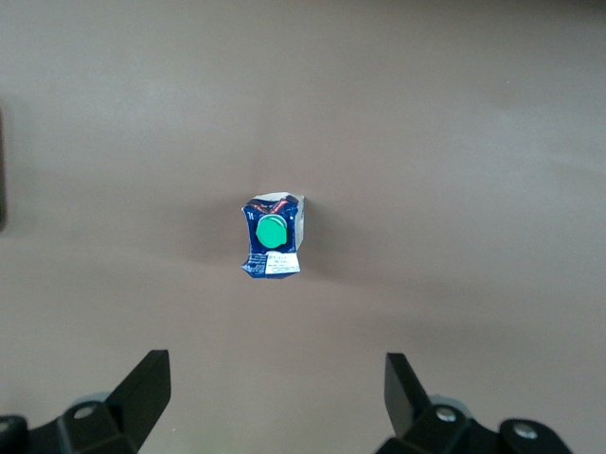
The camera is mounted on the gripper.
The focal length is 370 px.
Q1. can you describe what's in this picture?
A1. a small blue and white carton with a green cap sits on a plain greyish-beige surface, near the middle of the view. two black gripper fingers poke in from the bottom corners, and there's a sliver of something dark at the left edge.

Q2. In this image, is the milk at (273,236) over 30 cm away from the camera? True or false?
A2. true

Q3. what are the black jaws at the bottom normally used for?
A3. gripping and picking things up

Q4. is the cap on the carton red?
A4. no, it's green

